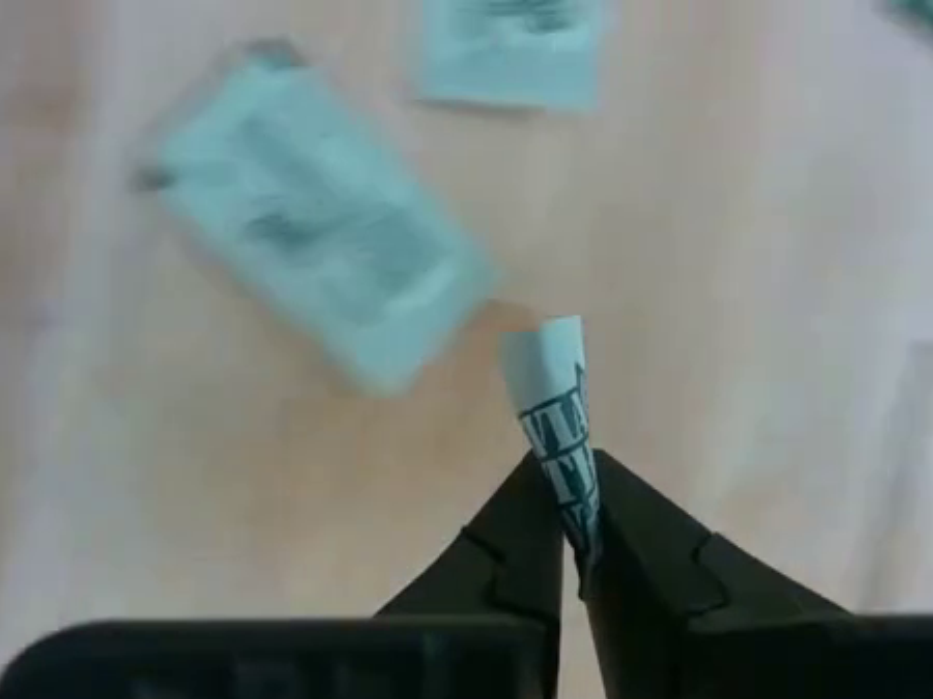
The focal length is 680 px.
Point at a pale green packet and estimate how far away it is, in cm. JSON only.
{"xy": [511, 50], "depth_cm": 13.6}
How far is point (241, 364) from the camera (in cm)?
13.2
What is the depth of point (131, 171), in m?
0.125
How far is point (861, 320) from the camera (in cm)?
15.4
